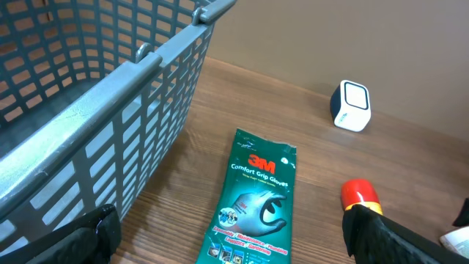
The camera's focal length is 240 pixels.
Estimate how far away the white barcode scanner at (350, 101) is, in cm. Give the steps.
Real span ≈ 13.7 cm
Opposite edges: (350, 81), (350, 130)
Apparent span = 130 - 81 = 49 px
Distance from the camera = focal length × real span / apparent span = 240 × 13.7 / 49 = 67.1 cm
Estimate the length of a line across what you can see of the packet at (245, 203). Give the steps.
Real span ≈ 12.3 cm
Opposite edges: (220, 196), (291, 218)
Apparent span = √((291 - 220)² + (218 - 196)²) = 74 px
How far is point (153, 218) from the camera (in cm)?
35.4
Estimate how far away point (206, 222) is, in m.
0.371
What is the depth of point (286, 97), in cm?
68.9
